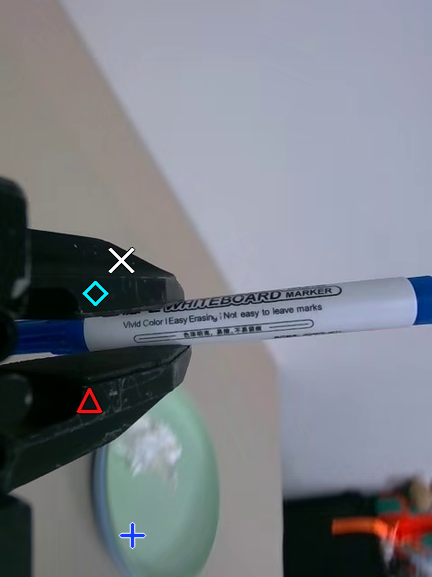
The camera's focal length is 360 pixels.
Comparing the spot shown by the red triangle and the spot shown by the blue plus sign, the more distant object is the spot shown by the blue plus sign.
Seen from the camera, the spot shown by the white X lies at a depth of 70 mm.
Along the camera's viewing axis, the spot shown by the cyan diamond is 63 mm out.
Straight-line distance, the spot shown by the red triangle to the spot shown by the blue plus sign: 328 mm.
